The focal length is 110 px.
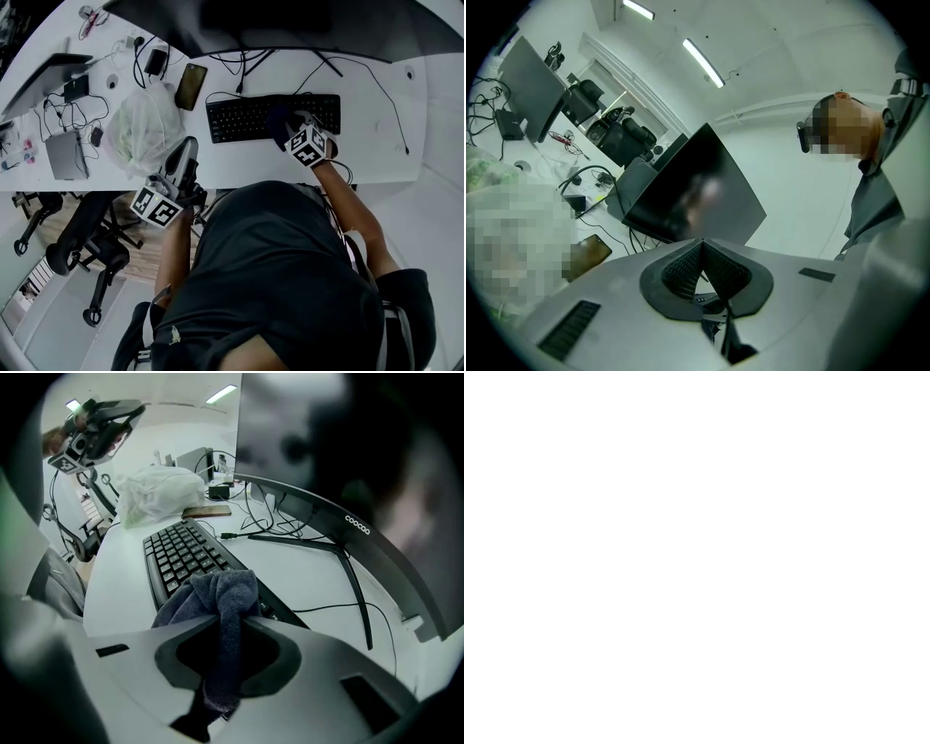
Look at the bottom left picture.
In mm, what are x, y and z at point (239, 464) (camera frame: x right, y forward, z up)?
(17, 231, 247)

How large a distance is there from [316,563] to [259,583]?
0.475 feet

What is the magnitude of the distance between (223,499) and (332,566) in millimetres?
427

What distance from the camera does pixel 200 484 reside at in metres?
0.319

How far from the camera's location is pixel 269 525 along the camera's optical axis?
0.286 meters

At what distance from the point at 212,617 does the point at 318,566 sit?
215 mm

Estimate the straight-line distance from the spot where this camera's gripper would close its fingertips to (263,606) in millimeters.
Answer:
45

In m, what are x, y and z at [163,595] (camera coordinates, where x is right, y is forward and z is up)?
(-0.091, 0.127, -0.048)

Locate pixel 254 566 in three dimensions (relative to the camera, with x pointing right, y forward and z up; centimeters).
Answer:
(3.8, 19.0, -1.1)

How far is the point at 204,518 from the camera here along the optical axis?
0.305 meters

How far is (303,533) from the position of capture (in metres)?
0.257

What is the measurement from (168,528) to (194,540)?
9.8 cm

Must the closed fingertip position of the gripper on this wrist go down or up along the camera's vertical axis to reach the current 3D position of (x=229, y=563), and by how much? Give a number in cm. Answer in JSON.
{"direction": "up", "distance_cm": 4.8}

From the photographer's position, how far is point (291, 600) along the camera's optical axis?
5.71 inches

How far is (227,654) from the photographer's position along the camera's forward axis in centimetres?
8.0

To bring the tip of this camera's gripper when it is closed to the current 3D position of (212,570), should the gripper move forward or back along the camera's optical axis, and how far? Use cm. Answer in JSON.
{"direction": "forward", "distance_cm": 4.5}

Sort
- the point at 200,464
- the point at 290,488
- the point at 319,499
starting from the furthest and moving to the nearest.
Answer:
the point at 200,464, the point at 290,488, the point at 319,499

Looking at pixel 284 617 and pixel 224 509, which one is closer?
pixel 284 617

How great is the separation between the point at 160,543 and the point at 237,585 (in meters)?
0.188

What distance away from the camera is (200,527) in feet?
0.757

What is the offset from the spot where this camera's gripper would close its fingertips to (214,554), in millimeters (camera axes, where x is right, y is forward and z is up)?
(-22, 64, 61)

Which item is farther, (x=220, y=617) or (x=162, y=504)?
(x=162, y=504)

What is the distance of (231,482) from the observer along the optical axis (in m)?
0.464

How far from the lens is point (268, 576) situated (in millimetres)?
175

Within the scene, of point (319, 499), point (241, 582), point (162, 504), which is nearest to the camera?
point (241, 582)

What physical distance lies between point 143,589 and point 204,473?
737mm

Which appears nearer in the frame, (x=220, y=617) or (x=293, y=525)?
(x=220, y=617)
